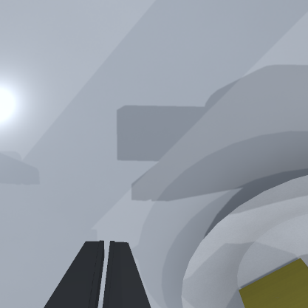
[INFO] the plate at x=282, y=238 lateral side relative to the gripper: right
[INFO] the plate at x=282, y=238 forward separation from the jaw tips along the approach axis: 2.6 cm
